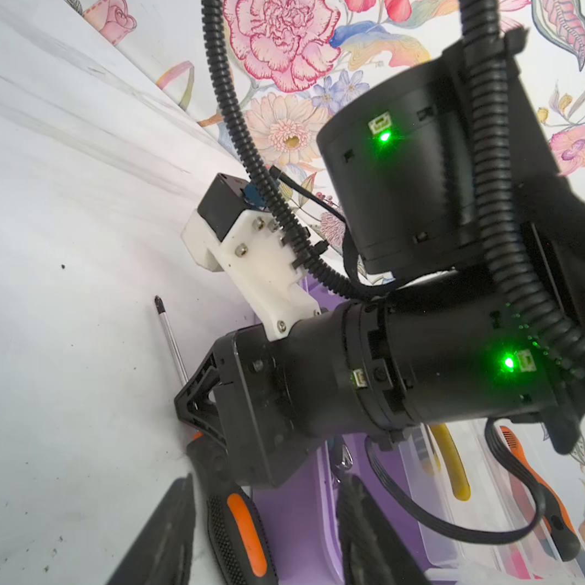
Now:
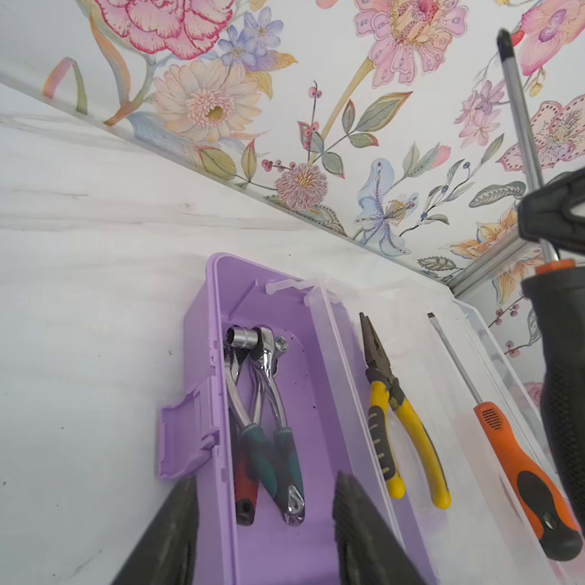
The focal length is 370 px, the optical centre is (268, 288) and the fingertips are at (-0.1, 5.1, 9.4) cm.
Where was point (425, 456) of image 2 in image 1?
[448, 457]
